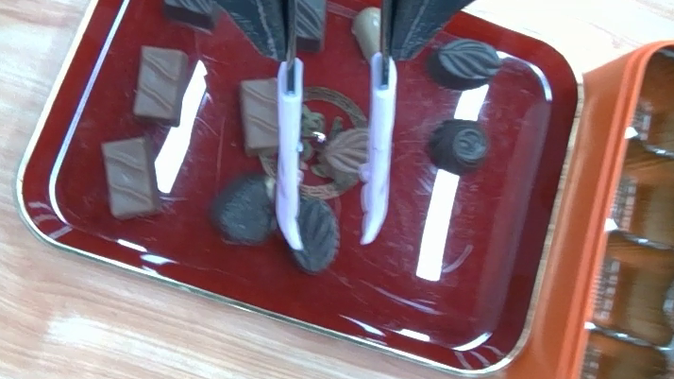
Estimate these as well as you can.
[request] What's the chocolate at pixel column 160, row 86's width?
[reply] 0.022 meters
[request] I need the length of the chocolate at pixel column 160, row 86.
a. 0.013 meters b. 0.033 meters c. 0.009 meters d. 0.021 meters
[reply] b
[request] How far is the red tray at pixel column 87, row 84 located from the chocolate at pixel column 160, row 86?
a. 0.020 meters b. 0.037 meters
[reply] b
